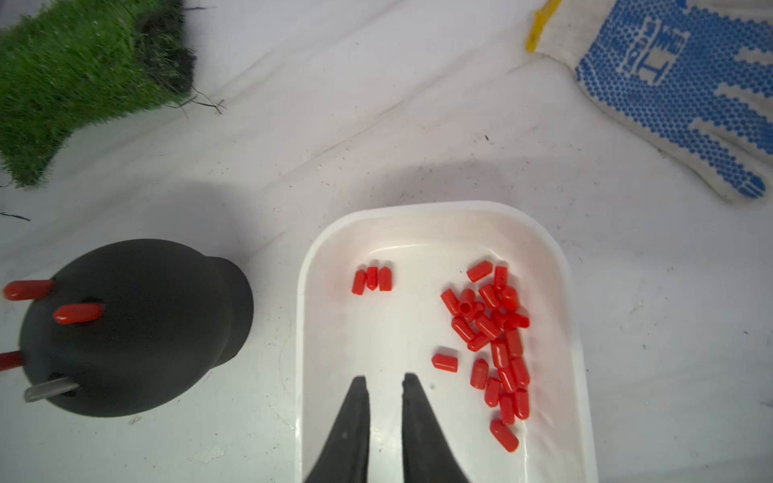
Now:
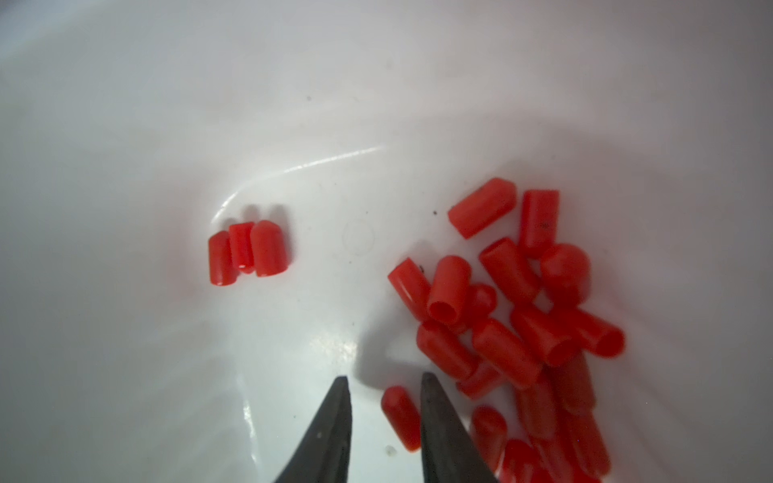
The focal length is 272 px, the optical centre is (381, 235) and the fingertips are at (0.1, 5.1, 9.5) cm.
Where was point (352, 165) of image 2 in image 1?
[422, 249]
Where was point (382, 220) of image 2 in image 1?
[438, 272]
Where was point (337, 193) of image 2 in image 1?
[416, 259]
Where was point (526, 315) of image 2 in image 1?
[495, 314]
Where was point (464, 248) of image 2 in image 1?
[472, 286]
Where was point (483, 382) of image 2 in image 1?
[478, 342]
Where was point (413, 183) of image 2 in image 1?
[452, 259]
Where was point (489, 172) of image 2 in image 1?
[482, 258]
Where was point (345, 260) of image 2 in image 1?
[419, 287]
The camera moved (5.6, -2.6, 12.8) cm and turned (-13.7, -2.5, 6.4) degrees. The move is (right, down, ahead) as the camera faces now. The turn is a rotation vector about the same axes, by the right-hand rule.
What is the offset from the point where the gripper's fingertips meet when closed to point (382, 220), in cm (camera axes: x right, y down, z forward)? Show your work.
In image 1: (438, 272)
Lens distortion: small
Without the rotation = (438, 272) rotated by (13.7, 2.5, -6.4) degrees = (451, 199)
Disparity in x = 451 − 382 = 69 px
Pixels from centre = 451 − 381 = 70 px
Depth = (focal length × move right − pixels from centre × move ahead) / disparity = (272 × 5.6 − 70 × 12.8) / 69 = (1523.2 − 896) / 69 = 627.2 / 69 = 9.1 cm
Right of the camera = (x − centre x) × depth / focal length = (382 − 381) × 9.1 / 272 = 0.0 cm
Down from the camera = (y − centre y) × depth / focal length = (220 − 235) × 9.1 / 272 = -0.5 cm
From the fingertips = (right, down, depth) − fingertips = (0.0, -0.5, 9.1) − (0.1, 5.1, 9.5) = (-0.1, -5.6, -0.4) cm
If I closed now, would that point be between the fingertips? no
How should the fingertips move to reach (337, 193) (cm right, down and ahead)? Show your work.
In image 1: (416, 259)
Lens distortion: small
Without the rotation = (416, 259) rotated by (13.7, 2.5, -6.4) degrees = (427, 189)
Disparity in x = 427 − 337 = 90 px
Pixels from centre = 427 − 381 = 46 px
Depth = (focal length × move right − pixels from centre × move ahead) / disparity = (272 × 5.6 − 46 × 12.8) / 90 = (1523.2 − 588.8) / 90 = 934.4 / 90 = 10.4 cm
Right of the camera = (x − centre x) × depth / focal length = (337 − 381) × 10.4 / 272 = -1.7 cm
Down from the camera = (y − centre y) × depth / focal length = (193 − 235) × 10.4 / 272 = -1.6 cm
From the fingertips = (right, down, depth) − fingertips = (-1.7, -1.6, 10.4) − (0.1, 5.1, 9.5) = (-1.8, -6.7, 0.9) cm
If I closed now, would that point be between the fingertips? no
